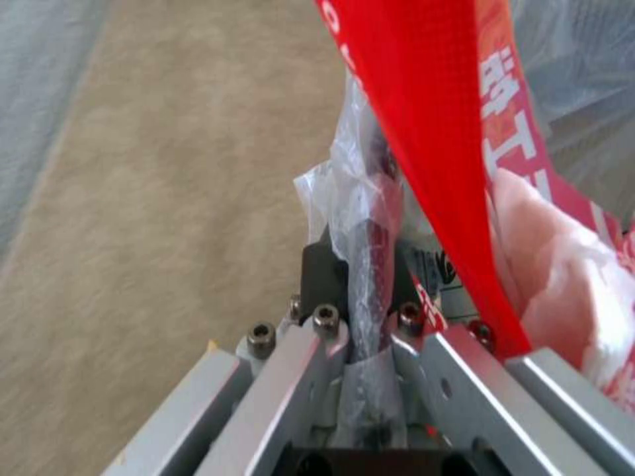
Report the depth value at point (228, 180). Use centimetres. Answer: It's about 32.0 cm away.
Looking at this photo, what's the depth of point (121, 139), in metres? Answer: Roughly 0.331 m from the viewpoint.
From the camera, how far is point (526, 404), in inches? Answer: Roughly 2.8 in.
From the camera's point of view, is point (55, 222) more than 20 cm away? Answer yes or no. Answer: Yes.
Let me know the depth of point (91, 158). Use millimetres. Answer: Depth: 321 mm.
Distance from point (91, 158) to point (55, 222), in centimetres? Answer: About 5.7 cm, straight-line.
